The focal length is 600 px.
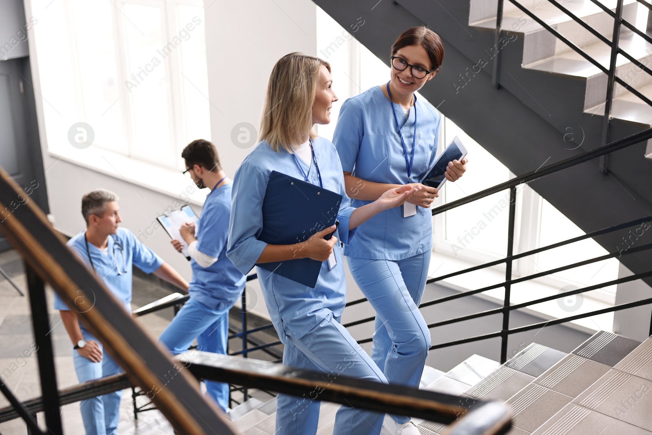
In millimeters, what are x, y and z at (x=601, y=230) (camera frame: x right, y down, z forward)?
(1089, 50, 2367)

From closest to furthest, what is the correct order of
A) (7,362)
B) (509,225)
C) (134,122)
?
(509,225) → (7,362) → (134,122)

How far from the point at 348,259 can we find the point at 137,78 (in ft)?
16.5

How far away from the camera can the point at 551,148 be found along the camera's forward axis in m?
2.46

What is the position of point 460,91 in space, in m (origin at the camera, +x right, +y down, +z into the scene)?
(0.59, -0.55, 2.61)

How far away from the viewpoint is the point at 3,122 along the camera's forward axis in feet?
24.7

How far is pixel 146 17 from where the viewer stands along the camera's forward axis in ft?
20.9

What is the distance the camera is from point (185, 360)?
1.02 metres

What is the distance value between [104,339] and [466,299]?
156 inches

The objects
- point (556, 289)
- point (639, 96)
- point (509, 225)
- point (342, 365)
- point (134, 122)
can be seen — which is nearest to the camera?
point (342, 365)

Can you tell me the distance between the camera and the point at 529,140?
2.49 meters

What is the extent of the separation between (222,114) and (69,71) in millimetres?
3165

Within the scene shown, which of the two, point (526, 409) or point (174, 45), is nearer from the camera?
point (526, 409)

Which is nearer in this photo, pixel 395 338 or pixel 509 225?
pixel 395 338

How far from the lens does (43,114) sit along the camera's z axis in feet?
24.7

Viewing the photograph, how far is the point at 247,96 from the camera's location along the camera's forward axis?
201 inches

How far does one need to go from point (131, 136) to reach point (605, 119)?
5.73 meters

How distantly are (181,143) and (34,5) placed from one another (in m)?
2.64

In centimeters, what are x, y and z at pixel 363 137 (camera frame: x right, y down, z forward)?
(14, -30, 221)

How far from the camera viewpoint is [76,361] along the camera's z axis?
3180mm

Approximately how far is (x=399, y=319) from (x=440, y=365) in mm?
2781

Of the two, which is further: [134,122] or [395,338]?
[134,122]

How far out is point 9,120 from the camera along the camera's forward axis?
7.59 meters
